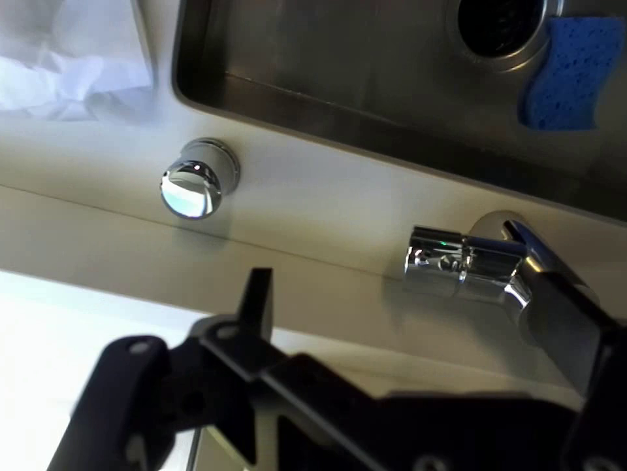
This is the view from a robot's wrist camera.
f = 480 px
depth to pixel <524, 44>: 49.6 centimetres.
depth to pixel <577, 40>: 47.8 centimetres.
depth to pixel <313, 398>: 8.5 centimetres.
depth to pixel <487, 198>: 38.6 centimetres.
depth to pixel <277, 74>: 49.5 centimetres.
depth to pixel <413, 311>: 37.7 centimetres.
